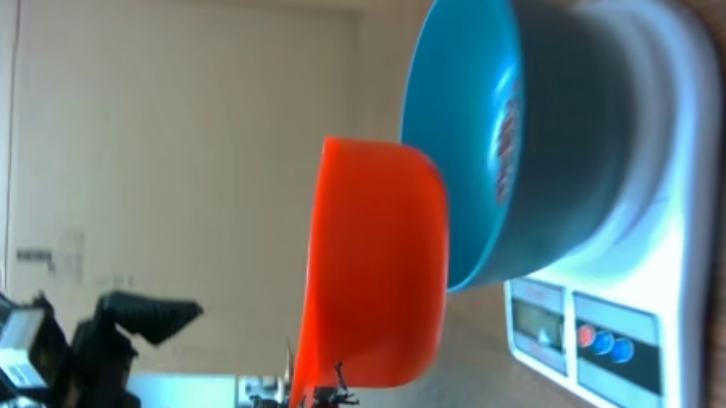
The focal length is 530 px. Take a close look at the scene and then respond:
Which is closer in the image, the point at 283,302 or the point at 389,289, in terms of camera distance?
the point at 389,289

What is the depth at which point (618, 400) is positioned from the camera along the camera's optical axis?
0.278 meters

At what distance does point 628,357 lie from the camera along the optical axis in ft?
0.879

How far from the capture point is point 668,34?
252 mm

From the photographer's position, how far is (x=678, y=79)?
24.4 centimetres

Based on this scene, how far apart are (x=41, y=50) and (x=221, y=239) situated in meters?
0.473

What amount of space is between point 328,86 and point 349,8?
0.484 ft

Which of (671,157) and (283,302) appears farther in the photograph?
(283,302)

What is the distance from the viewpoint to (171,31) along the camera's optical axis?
95.4 centimetres

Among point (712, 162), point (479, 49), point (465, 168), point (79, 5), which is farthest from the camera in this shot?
point (79, 5)

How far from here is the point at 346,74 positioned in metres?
1.064

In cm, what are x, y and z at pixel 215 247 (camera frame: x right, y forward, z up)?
(-29.8, 103.0, -8.8)

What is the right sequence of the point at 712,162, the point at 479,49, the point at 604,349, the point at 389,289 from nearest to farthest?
1. the point at 389,289
2. the point at 712,162
3. the point at 604,349
4. the point at 479,49

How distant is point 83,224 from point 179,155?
0.746 ft

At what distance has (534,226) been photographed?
9.17 inches

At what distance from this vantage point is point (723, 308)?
24.3cm

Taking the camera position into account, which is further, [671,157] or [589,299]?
[589,299]

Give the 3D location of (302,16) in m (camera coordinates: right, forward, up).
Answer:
(-0.119, 1.020, 0.358)

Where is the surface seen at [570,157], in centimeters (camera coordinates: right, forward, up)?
(8.4, 22.6, 1.9)

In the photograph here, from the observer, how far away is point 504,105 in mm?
356

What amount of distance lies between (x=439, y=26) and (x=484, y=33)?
2.7 cm

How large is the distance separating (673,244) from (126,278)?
0.965 metres

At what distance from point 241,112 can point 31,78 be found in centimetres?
38.0
